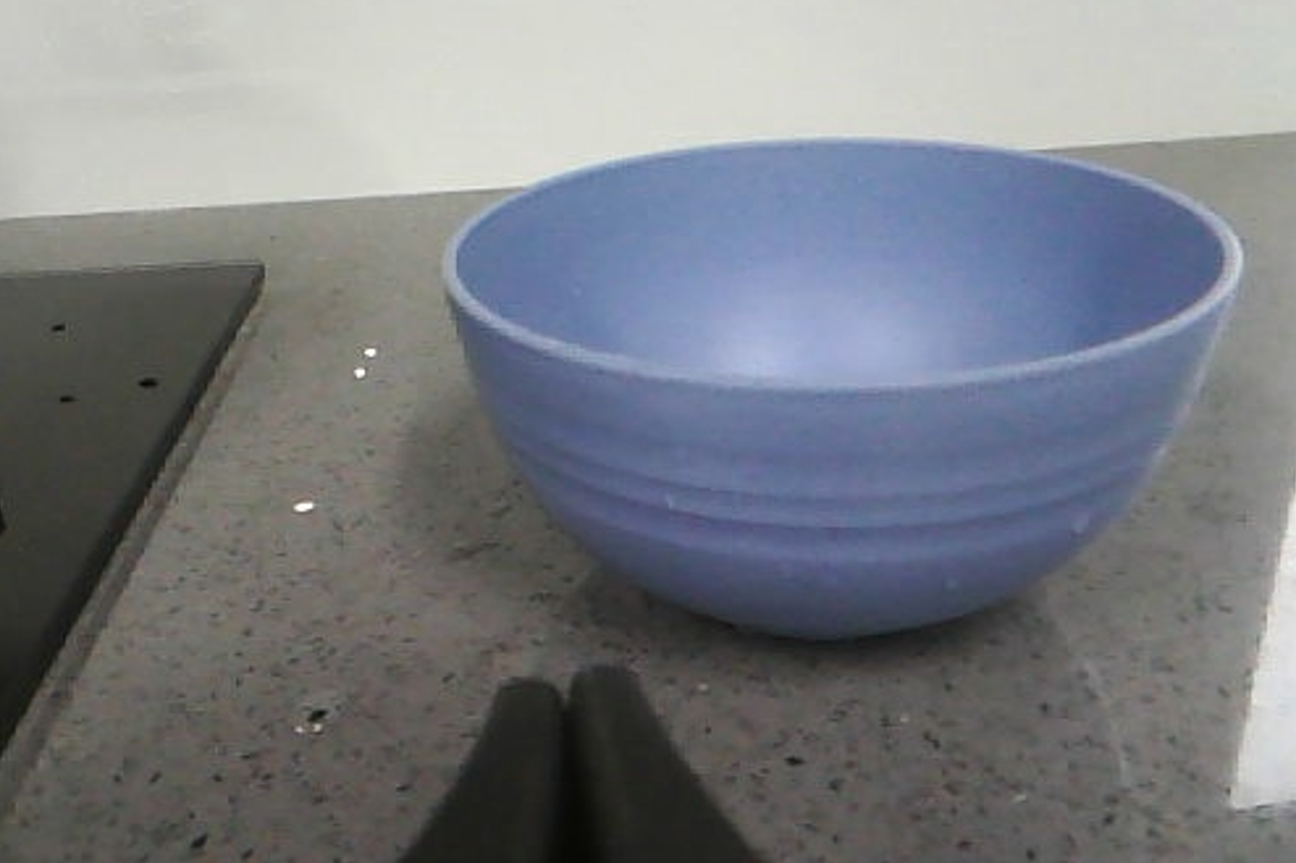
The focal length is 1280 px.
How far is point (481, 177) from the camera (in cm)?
58.3
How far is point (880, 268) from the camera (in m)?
0.322
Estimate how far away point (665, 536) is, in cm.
21.8
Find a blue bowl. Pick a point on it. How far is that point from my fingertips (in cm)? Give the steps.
Where the fingertips would meet: at (581, 767), depth ~ 11.7 cm
Blue bowl: at (830, 386), depth ~ 18.9 cm
Forward = object depth - fingertip depth = 18.9 - 11.7 = 7.2 cm
Right of the fingertips ~ 3.7 cm
Down from the fingertips ~ -3.6 cm
Total distance = sqrt(forward**2 + right**2 + down**2) = sqrt(7.2**2 + 3.7**2 + (-3.6)**2) = 8.9 cm
